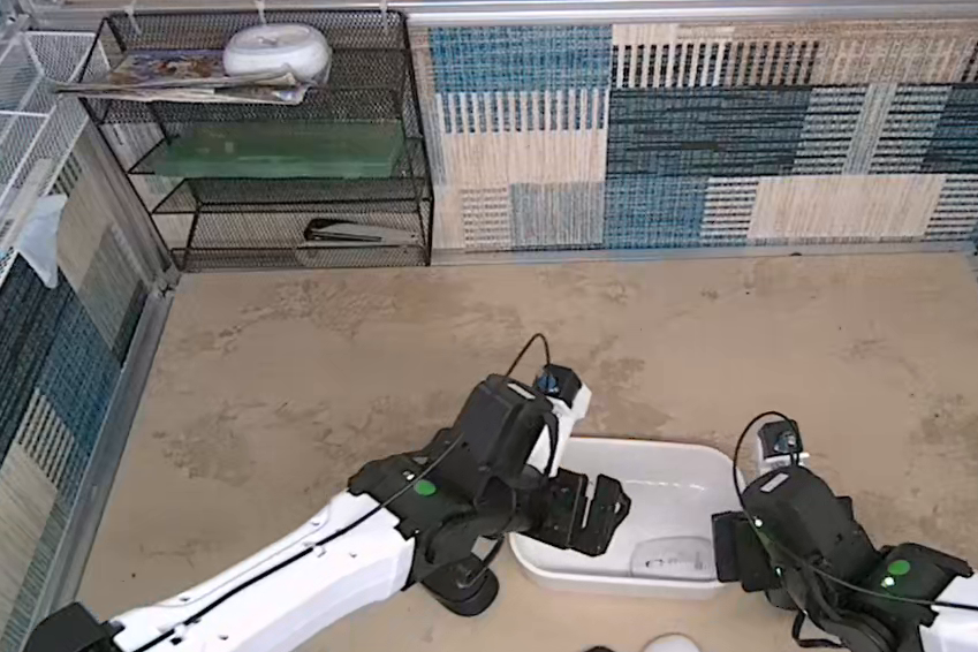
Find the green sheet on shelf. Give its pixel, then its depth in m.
(188, 150), 1.013 m
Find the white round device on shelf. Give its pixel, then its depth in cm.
(264, 51), 91.2 cm
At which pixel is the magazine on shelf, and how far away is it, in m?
(183, 71), 0.936 m
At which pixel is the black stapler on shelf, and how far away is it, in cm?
(318, 226), 112.7 cm
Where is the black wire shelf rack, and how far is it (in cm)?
(272, 130), 109.3 cm
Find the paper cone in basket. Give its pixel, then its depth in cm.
(37, 220), 80.1 cm
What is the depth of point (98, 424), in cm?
111.5
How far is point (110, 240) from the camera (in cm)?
115.2
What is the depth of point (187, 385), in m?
1.107
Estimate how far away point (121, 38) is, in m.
0.952
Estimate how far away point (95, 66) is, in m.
0.907
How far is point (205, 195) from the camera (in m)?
1.168
